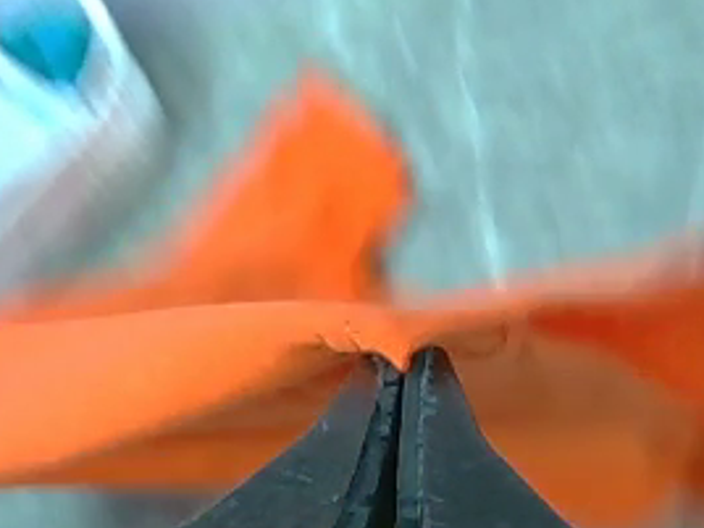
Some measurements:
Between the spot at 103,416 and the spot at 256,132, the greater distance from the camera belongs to the spot at 256,132.
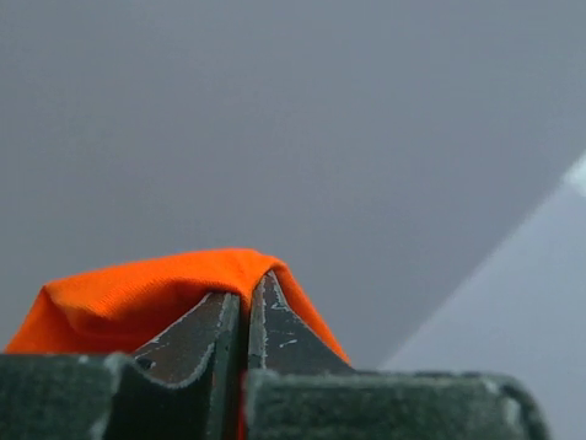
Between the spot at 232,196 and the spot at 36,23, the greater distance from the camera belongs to the spot at 232,196.
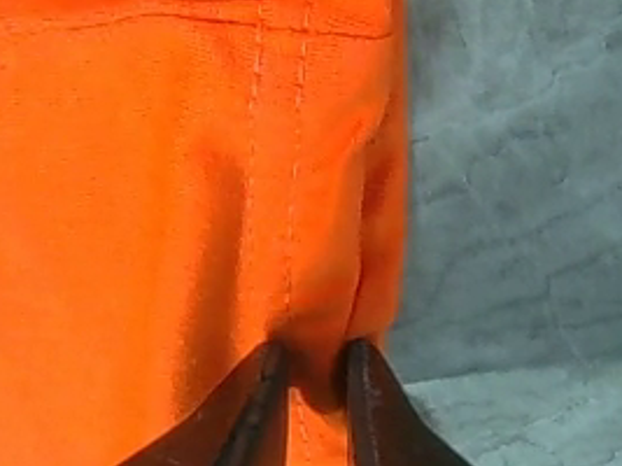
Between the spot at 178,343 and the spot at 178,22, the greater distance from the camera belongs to the spot at 178,343.
